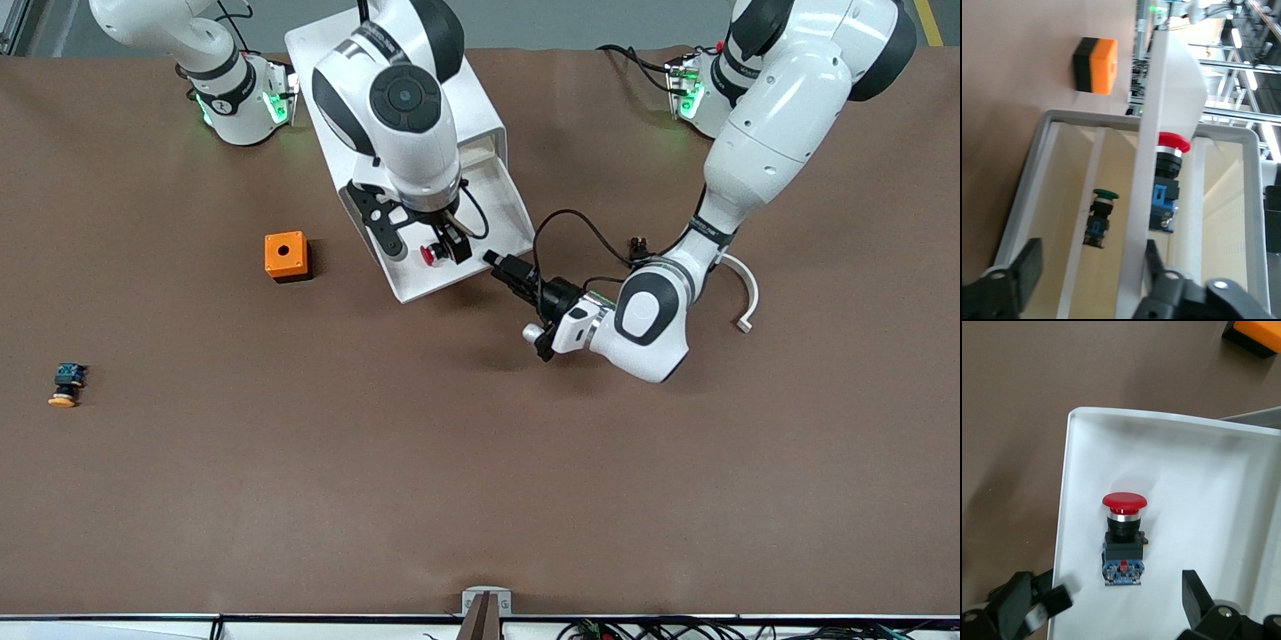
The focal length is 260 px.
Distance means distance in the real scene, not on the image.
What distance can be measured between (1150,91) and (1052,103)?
25.7cm

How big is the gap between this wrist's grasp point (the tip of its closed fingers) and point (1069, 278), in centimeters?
14.3

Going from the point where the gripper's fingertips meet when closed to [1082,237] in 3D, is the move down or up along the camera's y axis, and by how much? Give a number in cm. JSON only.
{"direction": "down", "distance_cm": 2.7}

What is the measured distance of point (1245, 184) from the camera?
1.065ft

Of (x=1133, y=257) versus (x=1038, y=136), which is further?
(x=1038, y=136)

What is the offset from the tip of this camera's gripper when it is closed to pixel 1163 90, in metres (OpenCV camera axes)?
(0.047, -0.112, 0.017)

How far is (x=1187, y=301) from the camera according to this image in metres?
0.10

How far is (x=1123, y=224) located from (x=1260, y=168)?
189 millimetres

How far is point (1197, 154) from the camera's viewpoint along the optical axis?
13.22 inches

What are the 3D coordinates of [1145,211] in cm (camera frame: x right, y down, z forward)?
(1.3, 3.0, 15.0)

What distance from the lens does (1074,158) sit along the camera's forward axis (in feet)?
1.26

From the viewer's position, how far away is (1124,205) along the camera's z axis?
371mm

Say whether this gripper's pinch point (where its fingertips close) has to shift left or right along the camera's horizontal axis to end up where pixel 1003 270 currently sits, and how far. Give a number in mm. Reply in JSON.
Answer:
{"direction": "left", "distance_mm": 35}

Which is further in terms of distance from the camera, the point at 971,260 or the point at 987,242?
the point at 987,242

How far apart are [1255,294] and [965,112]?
329 millimetres

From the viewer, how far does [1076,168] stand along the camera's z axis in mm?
380

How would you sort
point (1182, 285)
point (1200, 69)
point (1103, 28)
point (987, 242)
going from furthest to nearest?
point (1103, 28), point (987, 242), point (1200, 69), point (1182, 285)

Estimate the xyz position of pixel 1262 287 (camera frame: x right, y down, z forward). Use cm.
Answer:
(14.3, 13.0, 26.6)

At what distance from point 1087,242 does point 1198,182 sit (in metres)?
0.16

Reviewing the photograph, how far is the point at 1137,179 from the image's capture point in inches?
6.17

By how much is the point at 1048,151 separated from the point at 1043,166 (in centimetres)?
2.3

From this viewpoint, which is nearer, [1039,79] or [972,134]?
[972,134]

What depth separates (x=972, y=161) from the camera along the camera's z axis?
230mm

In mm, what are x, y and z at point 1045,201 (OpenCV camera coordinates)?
(-102, 56, 340)

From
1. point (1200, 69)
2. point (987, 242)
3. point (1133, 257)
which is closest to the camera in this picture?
point (1133, 257)

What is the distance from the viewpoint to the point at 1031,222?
315mm

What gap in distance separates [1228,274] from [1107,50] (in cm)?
40.1
